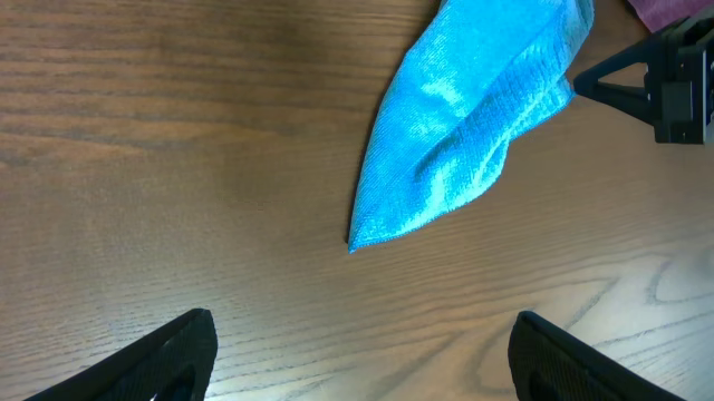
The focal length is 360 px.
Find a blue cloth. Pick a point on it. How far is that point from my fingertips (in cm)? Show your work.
Where the fingertips would meet: pixel (356, 329), depth ≈ 9.5 cm
Blue cloth: pixel (480, 87), depth ≈ 29.6 cm
Ahead = object depth - fingertip depth = 29.6 - 9.5 = 20.1 cm
Right of the fingertips ≈ 9.9 cm
Down from the fingertips ≈ -12.7 cm
Total distance = √(ahead² + right² + down²) = √(20.1² + 9.9² + (-12.7)²) = 25.8 cm
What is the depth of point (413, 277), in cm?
29.3
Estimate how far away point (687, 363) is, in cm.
39.3
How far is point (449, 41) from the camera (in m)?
0.281
